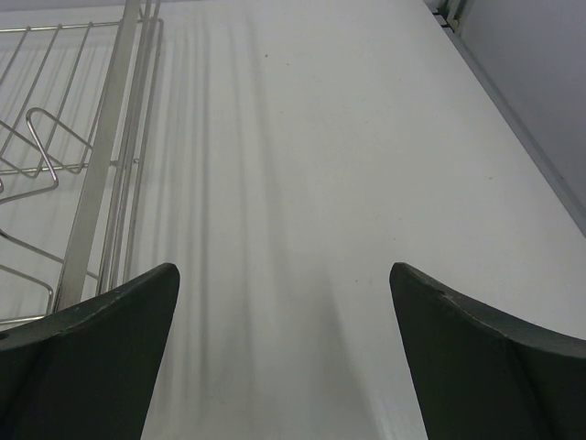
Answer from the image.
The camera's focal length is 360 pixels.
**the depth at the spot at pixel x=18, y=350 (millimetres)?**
The depth of the spot at pixel x=18, y=350 is 62 millimetres.

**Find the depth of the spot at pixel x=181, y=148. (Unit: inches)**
In camera coordinates, the spot at pixel x=181, y=148 has a depth of 11.8 inches.

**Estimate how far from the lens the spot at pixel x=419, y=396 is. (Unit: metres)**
The spot at pixel x=419, y=396 appears at a camera distance of 0.118 metres.

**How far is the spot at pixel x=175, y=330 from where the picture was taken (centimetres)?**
The spot at pixel x=175, y=330 sits 21.7 centimetres from the camera.

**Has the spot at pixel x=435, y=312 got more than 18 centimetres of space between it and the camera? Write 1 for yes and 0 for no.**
0

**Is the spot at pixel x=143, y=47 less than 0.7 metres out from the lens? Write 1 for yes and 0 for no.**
1

